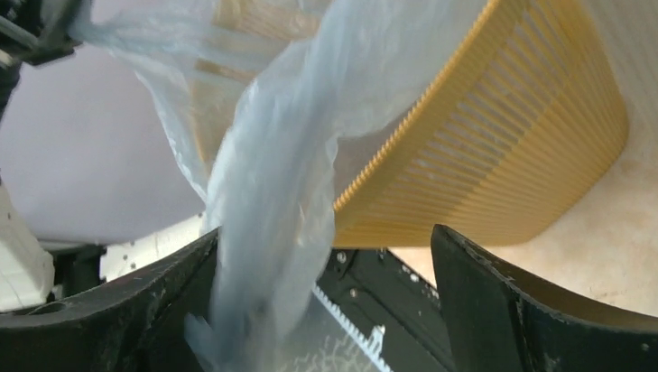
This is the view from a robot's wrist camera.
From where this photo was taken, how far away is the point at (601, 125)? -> 277 mm or so.
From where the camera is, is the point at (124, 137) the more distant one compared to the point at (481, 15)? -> Yep
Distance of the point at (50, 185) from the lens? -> The depth is 681 mm.
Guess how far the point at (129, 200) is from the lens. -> Its depth is about 766 mm.
